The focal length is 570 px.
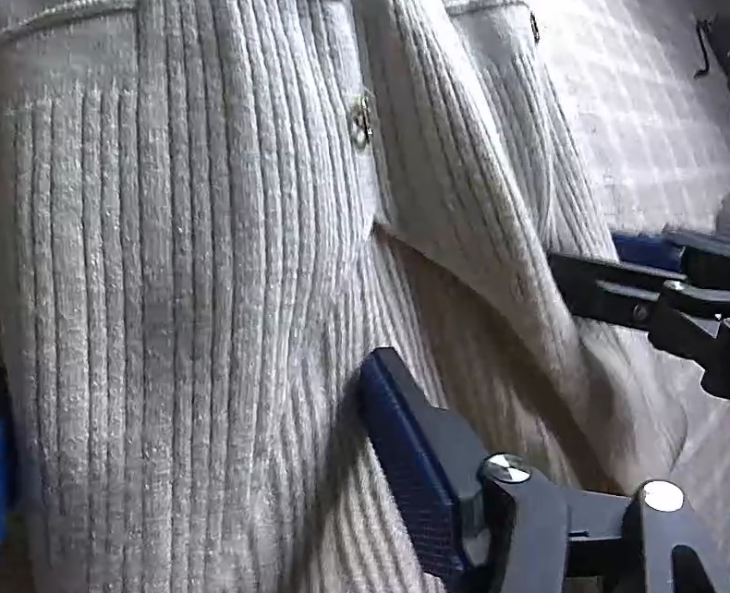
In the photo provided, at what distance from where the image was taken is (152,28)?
0.10 meters

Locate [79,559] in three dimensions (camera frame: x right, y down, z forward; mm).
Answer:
(-49, 52, 89)

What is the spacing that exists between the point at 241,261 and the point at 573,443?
11.2cm

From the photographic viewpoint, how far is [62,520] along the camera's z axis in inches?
3.47

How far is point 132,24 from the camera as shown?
94 millimetres

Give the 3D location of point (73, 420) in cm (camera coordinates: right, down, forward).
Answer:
(-4.9, 2.3, 8.9)

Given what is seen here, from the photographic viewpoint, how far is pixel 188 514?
9.9 cm

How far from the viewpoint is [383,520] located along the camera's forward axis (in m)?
0.12

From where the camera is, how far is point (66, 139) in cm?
9.0

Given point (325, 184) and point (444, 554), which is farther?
point (325, 184)

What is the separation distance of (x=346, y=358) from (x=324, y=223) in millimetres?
30

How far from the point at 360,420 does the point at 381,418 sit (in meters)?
0.01

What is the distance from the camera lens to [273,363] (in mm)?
108

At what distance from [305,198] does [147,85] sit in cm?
3.8

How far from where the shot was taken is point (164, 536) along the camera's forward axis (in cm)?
9.6

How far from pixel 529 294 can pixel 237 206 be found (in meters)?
0.08

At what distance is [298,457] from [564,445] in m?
0.08

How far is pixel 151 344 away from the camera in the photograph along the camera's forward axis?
0.10 m

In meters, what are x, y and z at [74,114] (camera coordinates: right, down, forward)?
(-0.052, -0.033, 0.090)
